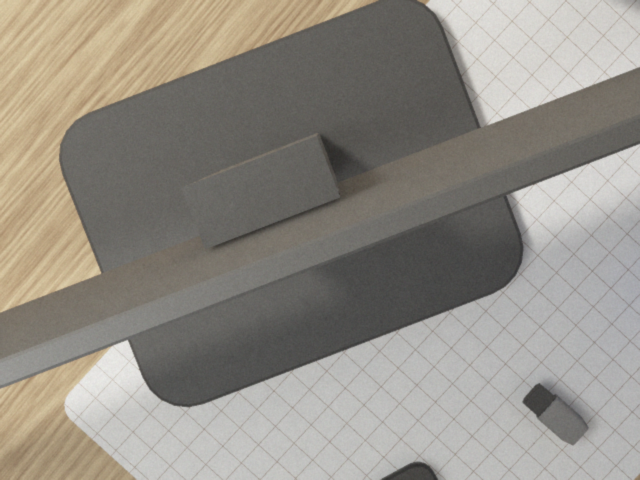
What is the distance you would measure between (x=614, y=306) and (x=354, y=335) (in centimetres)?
14.4

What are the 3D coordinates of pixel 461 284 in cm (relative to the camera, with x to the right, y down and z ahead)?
(7.7, 2.4, 91.3)

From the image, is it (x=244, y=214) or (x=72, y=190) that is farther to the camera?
(x=72, y=190)

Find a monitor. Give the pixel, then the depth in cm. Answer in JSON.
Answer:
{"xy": [364, 121], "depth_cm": 90.7}

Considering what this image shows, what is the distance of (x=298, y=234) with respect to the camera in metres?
0.533

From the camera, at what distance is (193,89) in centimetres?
90.6

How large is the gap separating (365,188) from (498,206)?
0.255m

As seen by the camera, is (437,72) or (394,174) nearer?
(394,174)

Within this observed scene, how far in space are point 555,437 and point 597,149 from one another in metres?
0.472

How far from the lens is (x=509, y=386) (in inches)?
36.48

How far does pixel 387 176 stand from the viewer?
2.290 ft

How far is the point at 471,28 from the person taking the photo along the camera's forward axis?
0.913 m

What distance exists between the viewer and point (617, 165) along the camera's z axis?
36.15 inches

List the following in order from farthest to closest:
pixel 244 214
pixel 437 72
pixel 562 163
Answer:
pixel 437 72 > pixel 244 214 > pixel 562 163

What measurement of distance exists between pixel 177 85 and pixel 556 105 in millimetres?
237

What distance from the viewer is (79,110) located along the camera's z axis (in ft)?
3.012

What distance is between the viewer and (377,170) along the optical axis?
80.1 cm

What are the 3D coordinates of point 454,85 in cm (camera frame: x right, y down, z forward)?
(7.2, -8.3, 90.5)
